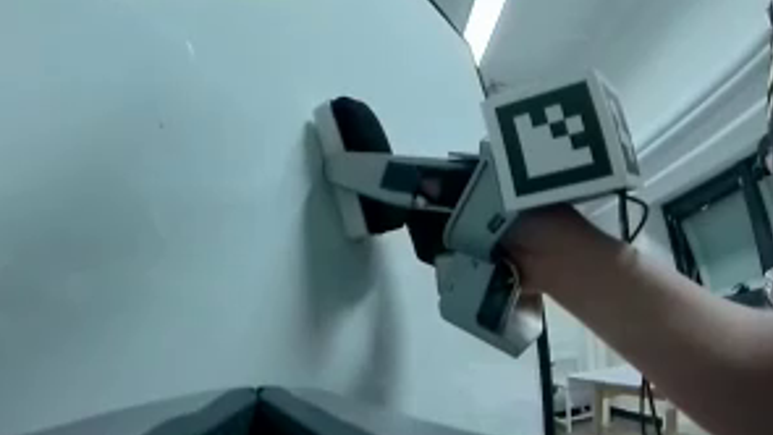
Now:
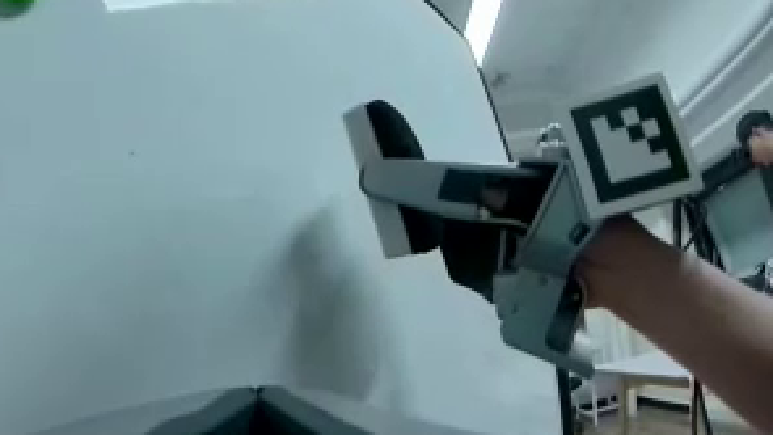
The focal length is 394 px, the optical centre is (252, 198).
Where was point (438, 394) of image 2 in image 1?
[432, 386]
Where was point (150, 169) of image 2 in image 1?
[174, 145]
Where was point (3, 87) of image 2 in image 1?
[32, 52]
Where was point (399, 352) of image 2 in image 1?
[398, 342]
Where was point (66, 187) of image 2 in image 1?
[92, 157]
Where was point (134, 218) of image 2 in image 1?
[157, 193]
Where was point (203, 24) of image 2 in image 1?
[226, 8]
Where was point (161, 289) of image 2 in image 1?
[180, 265]
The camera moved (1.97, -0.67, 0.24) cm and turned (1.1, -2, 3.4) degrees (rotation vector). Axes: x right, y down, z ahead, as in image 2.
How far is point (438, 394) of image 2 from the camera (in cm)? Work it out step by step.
Same point in image 1: (432, 386)
Lens distortion: too large to triangulate
Depth ≈ 31.2 cm
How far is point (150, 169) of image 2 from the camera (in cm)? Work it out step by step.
Same point in image 1: (174, 145)
Lens distortion: small
With the camera's turn undone = (174, 145) rotated by (-1.1, 2, -3.4) degrees = (186, 157)
Parallax in x = 186 - 150 = 36 px
Pixels from centre = 186 - 252 = -66 px
Depth = (focal length × move right - pixels from centre × move ahead) / parallax = (394 × 1.97 - (-66) × 0.24) / 36 = (776.18 - (-15.84)) / 36 = 792.02 / 36 = 22.0 cm
